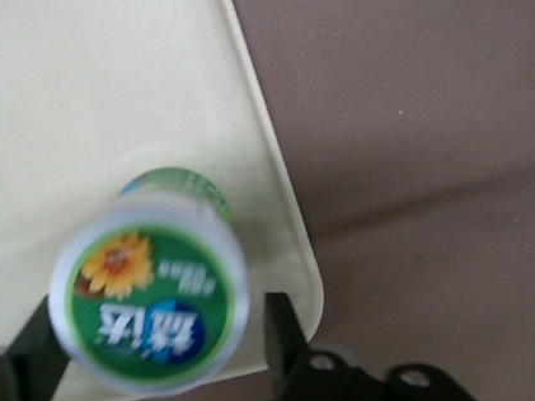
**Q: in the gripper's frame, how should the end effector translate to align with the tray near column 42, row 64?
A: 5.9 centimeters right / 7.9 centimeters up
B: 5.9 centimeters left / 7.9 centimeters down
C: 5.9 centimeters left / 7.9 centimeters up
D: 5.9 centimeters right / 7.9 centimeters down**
C

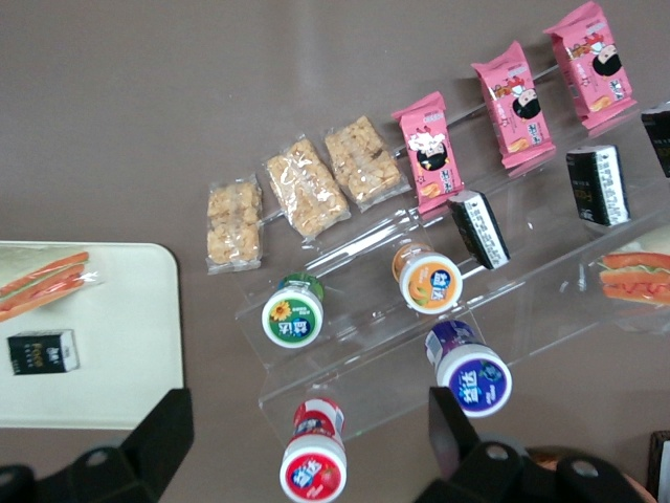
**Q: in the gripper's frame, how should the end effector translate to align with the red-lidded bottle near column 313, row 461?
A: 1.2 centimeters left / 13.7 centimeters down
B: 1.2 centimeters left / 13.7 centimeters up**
A

